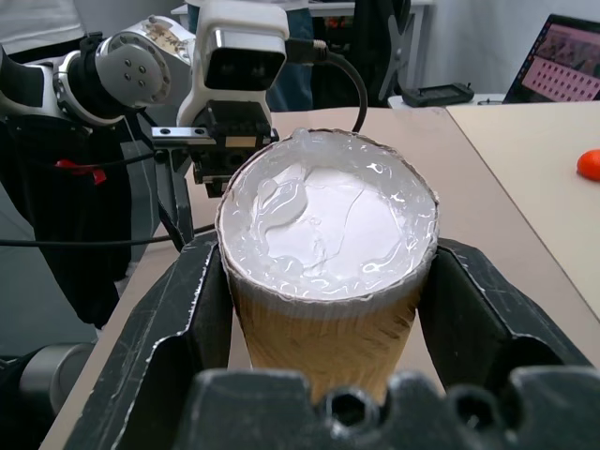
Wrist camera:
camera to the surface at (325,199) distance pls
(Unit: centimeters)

roughly 9.4 cm

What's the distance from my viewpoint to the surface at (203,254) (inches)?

roughly 3.4 in

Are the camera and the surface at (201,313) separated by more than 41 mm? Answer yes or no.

yes

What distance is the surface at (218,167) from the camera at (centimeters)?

roughly 23.8 cm

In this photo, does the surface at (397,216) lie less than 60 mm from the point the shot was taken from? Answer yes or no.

no

